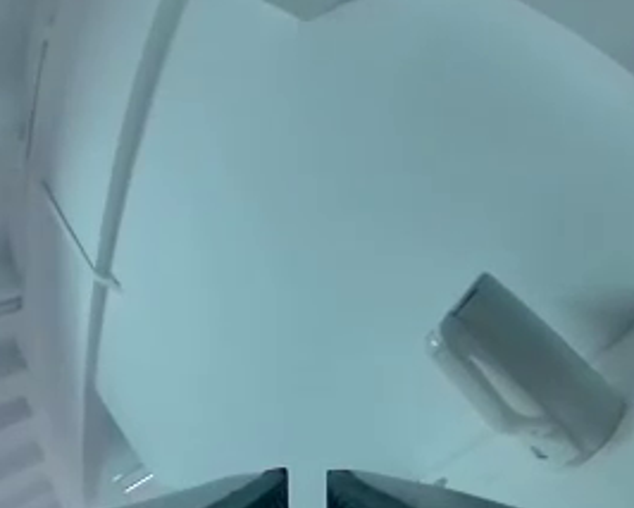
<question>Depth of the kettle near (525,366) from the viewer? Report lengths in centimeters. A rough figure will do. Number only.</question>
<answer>36</answer>
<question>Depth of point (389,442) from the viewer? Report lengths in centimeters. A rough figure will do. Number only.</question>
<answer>78</answer>
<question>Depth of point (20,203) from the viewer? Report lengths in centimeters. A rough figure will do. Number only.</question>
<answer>194</answer>
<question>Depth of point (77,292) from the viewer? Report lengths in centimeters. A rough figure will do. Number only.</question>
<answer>160</answer>
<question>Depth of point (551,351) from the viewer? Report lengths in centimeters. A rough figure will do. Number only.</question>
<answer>37</answer>
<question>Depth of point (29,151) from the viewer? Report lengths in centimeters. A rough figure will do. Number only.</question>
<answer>168</answer>
